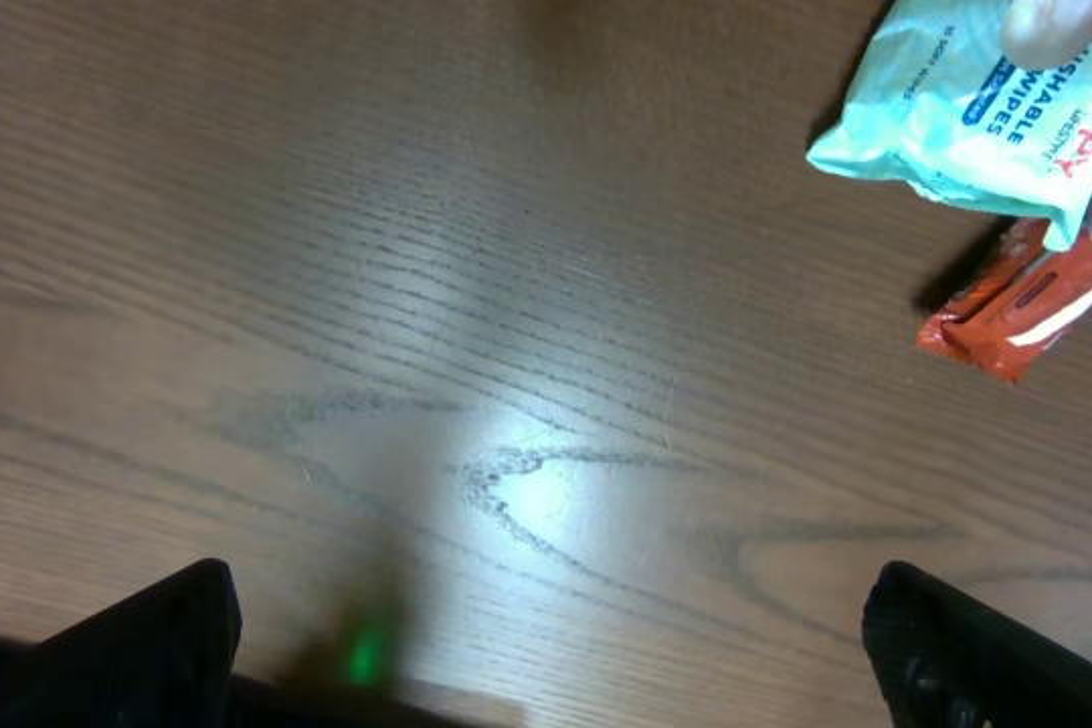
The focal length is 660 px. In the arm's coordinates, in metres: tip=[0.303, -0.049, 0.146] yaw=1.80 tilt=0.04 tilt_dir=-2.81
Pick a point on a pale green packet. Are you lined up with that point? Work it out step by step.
Pale green packet: at (995, 134)
Where the gripper would land: (549, 280)
Gap right in the image ≈ 0.127 m
Gap up in the image ≈ 0.056 m
Image right, in the arm's axes = (cos(yaw), sin(yaw)) = (cos(1.80), sin(1.80)) = (-0.227, 0.974)
Image up, in the arm's axes = (-sin(yaw), cos(yaw)) = (-0.974, -0.227)
Move = gap right · image right + gap up · image up = 0.127 · (-0.227, 0.974) + 0.056 · (-0.974, -0.227) = (-0.083, 0.111) m
New position = tip + move = (0.303, -0.049) + (-0.083, 0.111) = (0.220, 0.062) m
Length of the move = √((-0.083)² + 0.111²) = 0.139 m
Lined up (within 0.02 m)? 0.139 ≥ 0.02, so no
